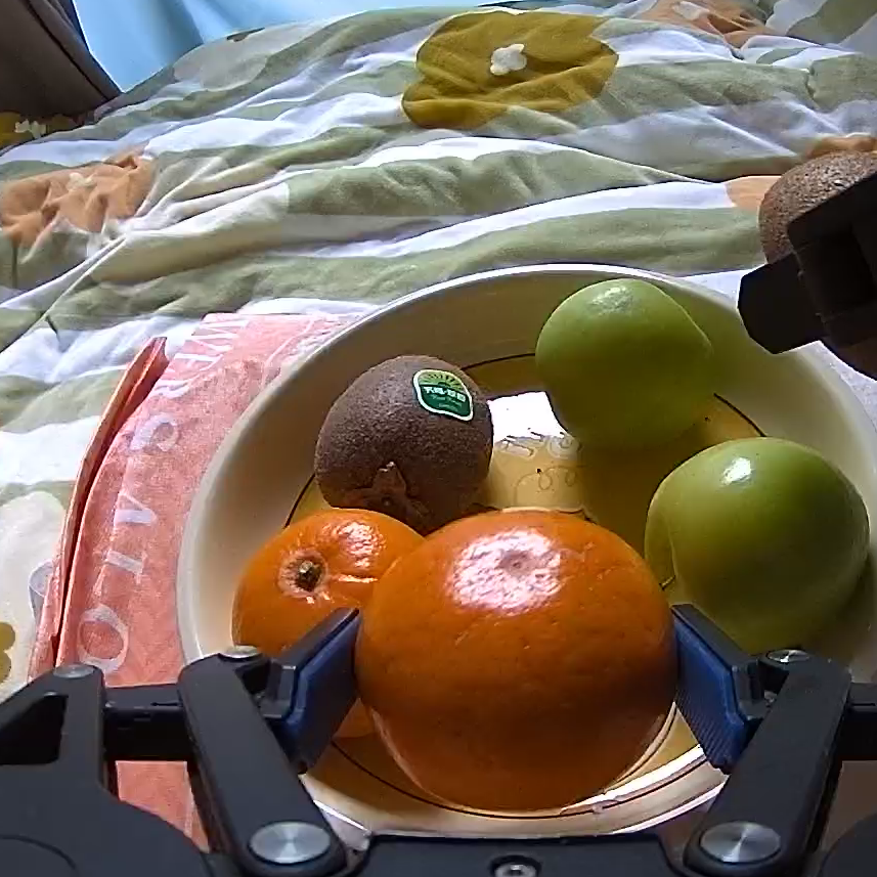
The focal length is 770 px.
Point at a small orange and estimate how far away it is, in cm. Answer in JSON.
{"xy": [313, 575], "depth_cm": 17.2}
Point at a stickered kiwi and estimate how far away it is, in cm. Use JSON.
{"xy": [405, 447], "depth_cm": 20.3}
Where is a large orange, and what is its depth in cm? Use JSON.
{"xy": [518, 652], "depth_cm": 11.5}
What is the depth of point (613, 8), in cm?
102.4
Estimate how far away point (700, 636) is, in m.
0.121
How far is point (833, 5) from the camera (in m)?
0.882
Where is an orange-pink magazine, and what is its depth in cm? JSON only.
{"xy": [139, 498], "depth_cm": 25.8}
